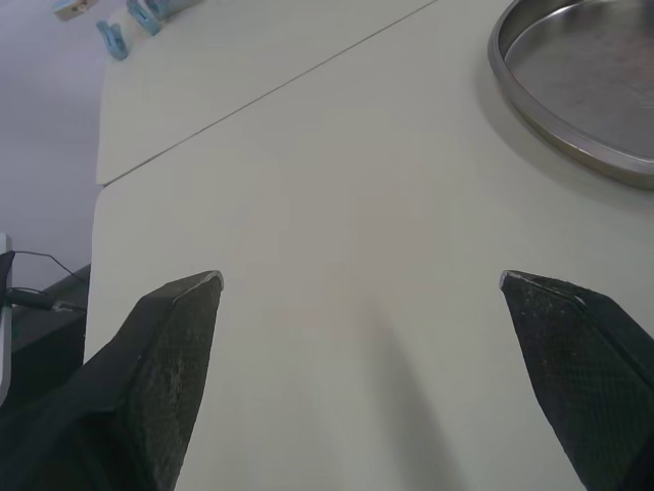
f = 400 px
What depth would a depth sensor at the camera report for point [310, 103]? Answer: ~31.1 cm.
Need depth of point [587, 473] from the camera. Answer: ~7.0 cm.
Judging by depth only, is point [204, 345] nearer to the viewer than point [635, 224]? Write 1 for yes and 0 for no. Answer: 1
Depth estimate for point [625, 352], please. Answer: ~6.2 cm.
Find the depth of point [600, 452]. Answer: ~6.7 cm.
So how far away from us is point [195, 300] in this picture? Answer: ~8.2 cm.
